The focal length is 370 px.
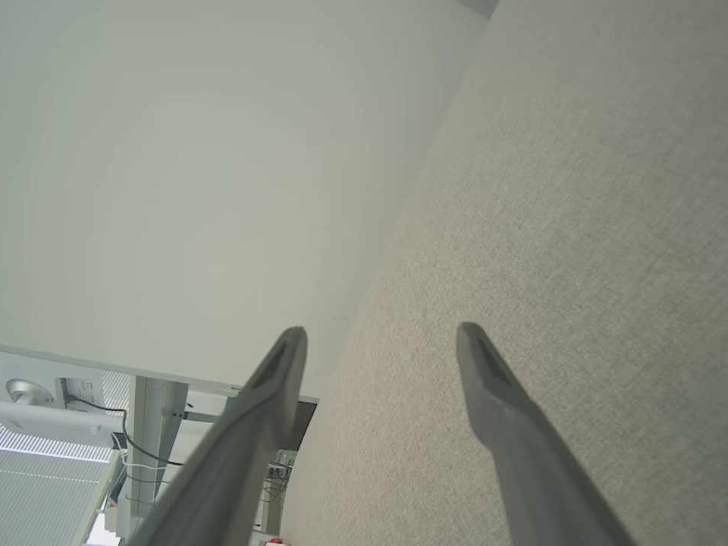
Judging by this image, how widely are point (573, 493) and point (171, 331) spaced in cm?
91.2

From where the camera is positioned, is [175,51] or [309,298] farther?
[309,298]

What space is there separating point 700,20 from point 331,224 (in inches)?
25.71

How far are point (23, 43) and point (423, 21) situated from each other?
596 millimetres

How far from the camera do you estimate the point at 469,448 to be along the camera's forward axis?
20.8 centimetres

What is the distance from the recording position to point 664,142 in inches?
5.89

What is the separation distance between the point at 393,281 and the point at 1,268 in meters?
0.746

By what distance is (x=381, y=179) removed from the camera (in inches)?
29.04

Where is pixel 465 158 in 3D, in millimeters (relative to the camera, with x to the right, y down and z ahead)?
(85, -96, 317)

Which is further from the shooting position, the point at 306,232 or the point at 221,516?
the point at 306,232

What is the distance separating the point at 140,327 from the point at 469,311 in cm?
80.9

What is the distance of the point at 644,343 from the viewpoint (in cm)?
13.5

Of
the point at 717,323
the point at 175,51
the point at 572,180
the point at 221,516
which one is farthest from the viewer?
the point at 175,51

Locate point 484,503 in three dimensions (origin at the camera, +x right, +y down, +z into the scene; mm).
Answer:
(64, 123, 186)

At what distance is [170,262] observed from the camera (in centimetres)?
75.9

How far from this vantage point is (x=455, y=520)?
0.670 ft

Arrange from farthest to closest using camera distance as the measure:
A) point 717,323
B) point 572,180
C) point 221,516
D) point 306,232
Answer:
point 306,232, point 572,180, point 717,323, point 221,516

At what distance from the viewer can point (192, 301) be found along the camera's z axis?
809 mm

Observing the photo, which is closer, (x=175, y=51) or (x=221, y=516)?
(x=221, y=516)

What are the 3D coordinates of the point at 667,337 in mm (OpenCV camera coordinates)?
(110, 23, 128)

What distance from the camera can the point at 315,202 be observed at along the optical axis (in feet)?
2.444

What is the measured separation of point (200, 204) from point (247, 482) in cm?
72.6

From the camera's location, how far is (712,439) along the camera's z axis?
0.352ft
